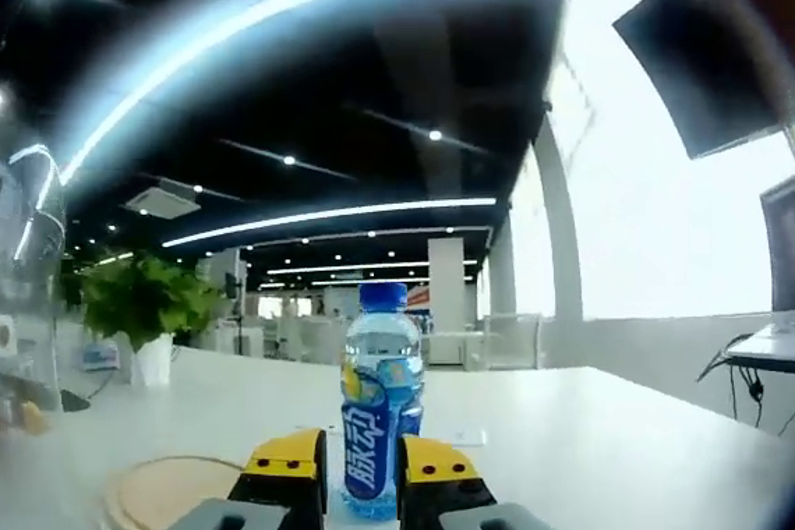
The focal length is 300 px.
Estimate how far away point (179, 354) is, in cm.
111.1
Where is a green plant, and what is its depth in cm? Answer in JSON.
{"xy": [145, 296], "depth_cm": 49.0}
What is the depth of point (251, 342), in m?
4.181
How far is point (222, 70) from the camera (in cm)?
180.9
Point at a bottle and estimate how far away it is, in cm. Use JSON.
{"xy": [381, 359], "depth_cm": 21.5}
